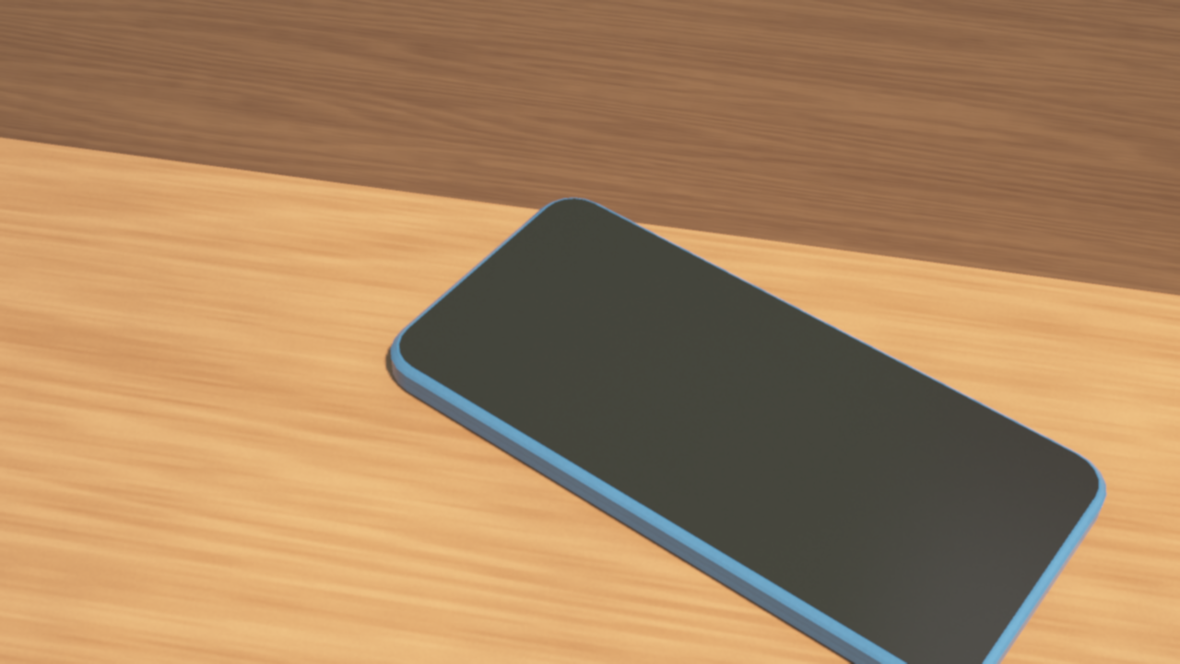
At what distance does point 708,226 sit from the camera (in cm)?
148.5

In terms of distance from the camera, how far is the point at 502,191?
1510mm

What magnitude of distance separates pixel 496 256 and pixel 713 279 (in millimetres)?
53

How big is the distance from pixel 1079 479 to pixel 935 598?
0.047m

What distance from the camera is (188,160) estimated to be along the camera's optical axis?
1.528m

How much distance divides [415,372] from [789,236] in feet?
3.691

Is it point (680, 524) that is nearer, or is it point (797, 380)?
point (680, 524)

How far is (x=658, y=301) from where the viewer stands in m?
0.395

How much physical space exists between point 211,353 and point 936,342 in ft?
0.561

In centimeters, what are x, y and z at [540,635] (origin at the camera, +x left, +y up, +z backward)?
(1.0, -6.2, -34.1)

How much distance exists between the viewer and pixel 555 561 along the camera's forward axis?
1.160 ft

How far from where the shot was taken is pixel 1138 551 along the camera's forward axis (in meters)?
0.359

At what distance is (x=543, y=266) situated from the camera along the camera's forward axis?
403 millimetres

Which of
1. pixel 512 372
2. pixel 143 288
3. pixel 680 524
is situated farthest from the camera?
pixel 143 288

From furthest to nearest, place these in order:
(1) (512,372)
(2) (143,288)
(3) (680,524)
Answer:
(2) (143,288)
(1) (512,372)
(3) (680,524)

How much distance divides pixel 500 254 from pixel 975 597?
0.457 ft

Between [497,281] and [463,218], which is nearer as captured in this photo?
[497,281]

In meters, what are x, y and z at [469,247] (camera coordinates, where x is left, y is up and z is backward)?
(0.030, 0.021, -0.418)

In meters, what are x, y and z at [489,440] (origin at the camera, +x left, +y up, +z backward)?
(0.022, -0.024, -0.374)

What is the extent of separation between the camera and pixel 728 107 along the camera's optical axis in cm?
160.0

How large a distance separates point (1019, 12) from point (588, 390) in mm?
1452

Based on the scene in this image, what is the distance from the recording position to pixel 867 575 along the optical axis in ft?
1.125
